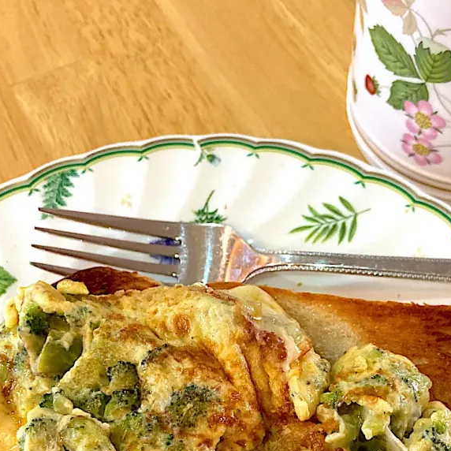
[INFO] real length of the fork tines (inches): 1.5
